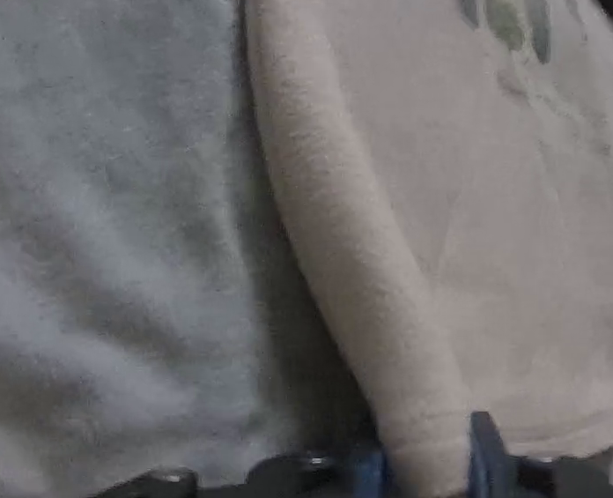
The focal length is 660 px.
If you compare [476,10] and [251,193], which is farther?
[476,10]

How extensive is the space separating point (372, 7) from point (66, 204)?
11.4 centimetres

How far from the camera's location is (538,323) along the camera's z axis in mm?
229

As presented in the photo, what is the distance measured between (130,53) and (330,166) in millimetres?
50

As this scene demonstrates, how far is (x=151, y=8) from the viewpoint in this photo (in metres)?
0.131

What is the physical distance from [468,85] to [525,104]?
4.7 centimetres

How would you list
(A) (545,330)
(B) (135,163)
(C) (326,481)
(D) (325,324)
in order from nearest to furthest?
(C) (326,481) → (B) (135,163) → (D) (325,324) → (A) (545,330)

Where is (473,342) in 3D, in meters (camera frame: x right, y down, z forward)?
(0.050, 0.028, 0.193)

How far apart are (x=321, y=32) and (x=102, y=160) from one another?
6.9 cm

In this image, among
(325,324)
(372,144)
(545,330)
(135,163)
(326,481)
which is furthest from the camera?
(545,330)

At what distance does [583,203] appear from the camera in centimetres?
28.5

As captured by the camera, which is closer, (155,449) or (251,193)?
(155,449)

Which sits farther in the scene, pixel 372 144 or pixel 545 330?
pixel 545 330

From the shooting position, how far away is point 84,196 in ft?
0.377

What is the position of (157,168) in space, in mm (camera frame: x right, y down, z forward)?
(-30, -16, 128)

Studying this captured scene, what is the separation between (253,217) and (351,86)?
0.051 metres

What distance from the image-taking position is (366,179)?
0.482 ft

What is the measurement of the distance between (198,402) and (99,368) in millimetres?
22

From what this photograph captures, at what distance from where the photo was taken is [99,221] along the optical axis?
11.7 cm

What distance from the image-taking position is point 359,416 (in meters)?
0.156

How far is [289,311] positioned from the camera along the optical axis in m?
0.145

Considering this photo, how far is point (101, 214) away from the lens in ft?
0.385

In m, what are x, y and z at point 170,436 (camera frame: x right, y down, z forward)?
(-0.026, 0.034, 0.119)
